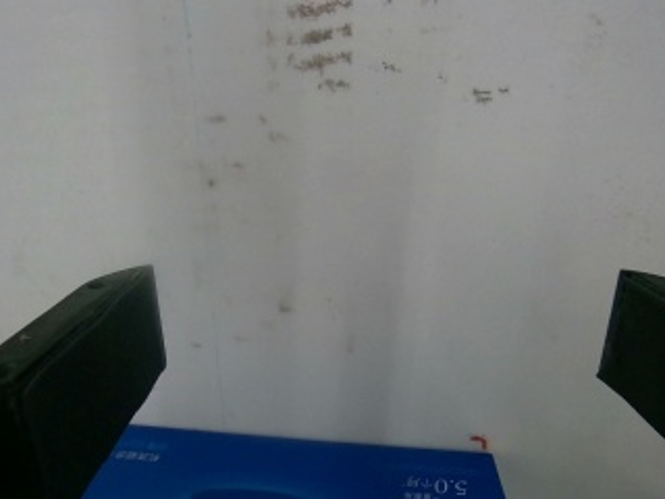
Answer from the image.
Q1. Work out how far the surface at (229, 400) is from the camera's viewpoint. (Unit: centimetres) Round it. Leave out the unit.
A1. 26

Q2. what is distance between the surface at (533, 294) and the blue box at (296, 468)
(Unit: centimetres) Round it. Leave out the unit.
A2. 16

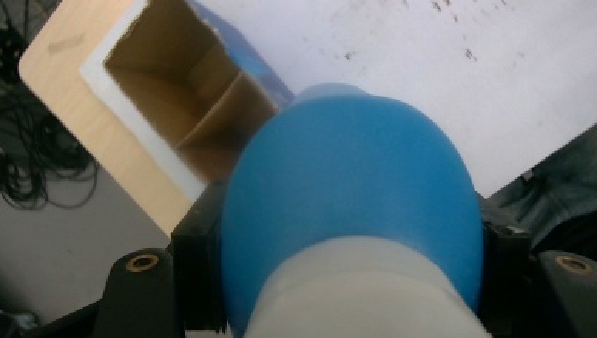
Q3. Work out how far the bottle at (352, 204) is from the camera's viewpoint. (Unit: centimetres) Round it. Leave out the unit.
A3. 7

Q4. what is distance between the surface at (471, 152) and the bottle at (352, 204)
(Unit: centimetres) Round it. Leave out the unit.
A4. 41

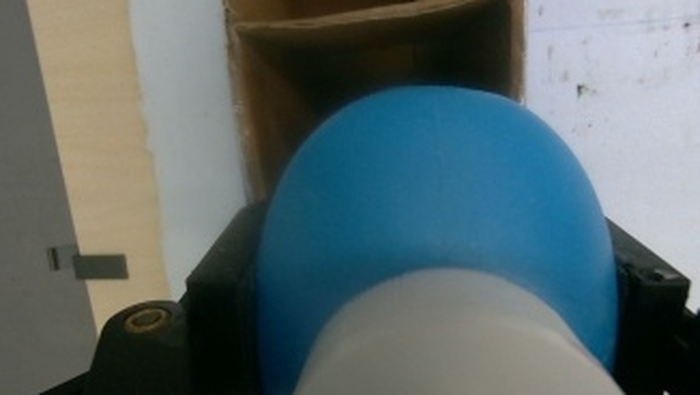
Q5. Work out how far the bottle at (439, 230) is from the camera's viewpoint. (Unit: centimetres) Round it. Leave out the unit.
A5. 7

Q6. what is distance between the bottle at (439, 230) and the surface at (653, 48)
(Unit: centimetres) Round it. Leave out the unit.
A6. 31

